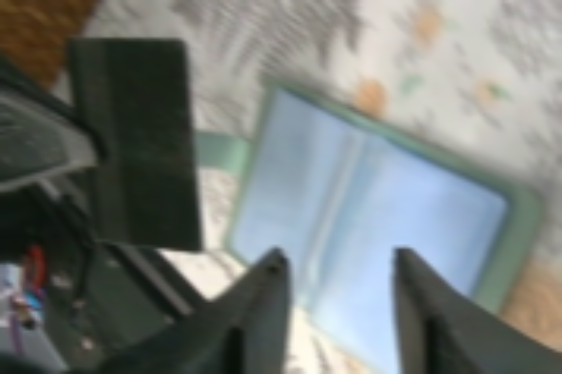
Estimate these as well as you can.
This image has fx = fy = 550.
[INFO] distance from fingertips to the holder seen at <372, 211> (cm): 9.9
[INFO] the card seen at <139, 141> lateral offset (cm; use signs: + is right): -7.7
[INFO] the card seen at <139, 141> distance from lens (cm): 21.1
